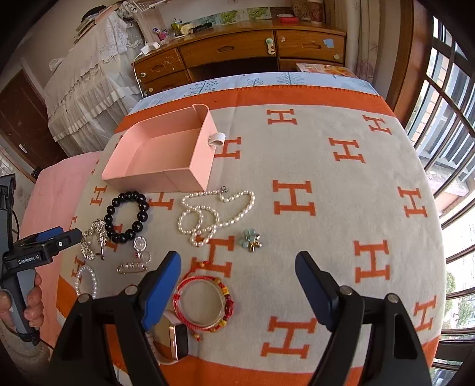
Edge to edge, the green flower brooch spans 0.02 m.
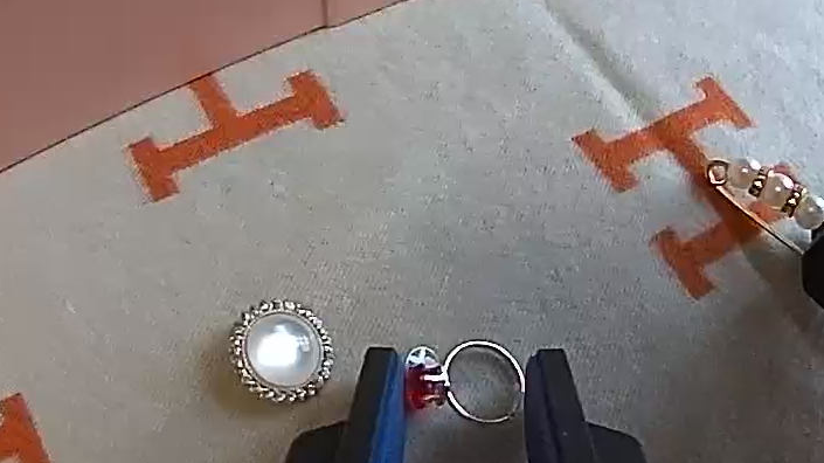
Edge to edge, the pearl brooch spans 0.02 m.
